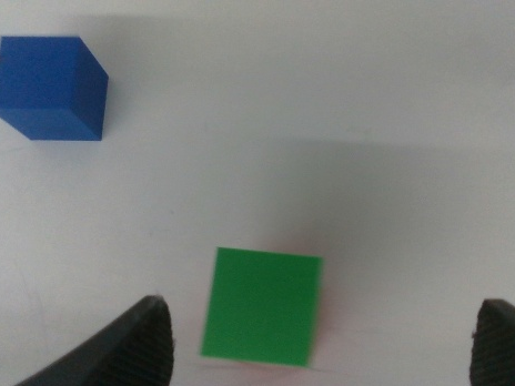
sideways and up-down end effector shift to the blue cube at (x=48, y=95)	15.9cm to the left; 2.3cm up
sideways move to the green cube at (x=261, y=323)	2.2cm to the left
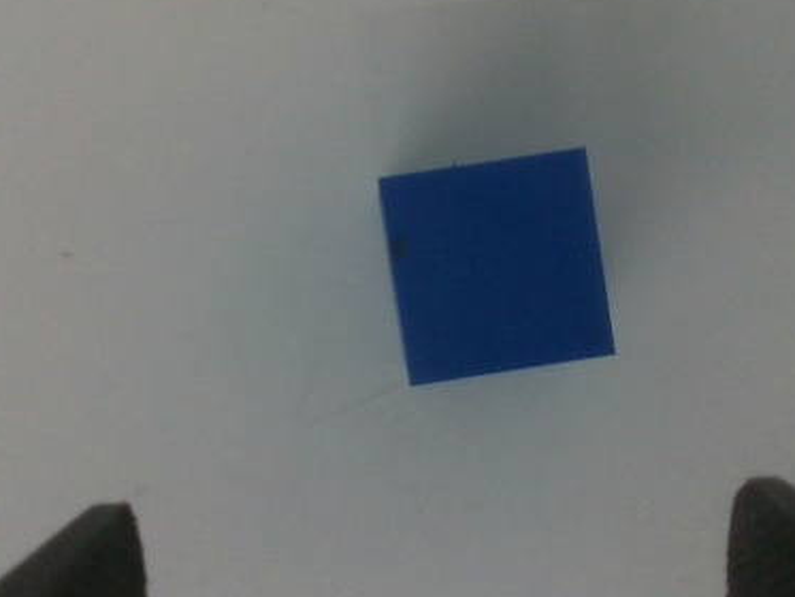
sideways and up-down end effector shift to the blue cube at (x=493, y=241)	1.5cm to the right; 0.8cm up
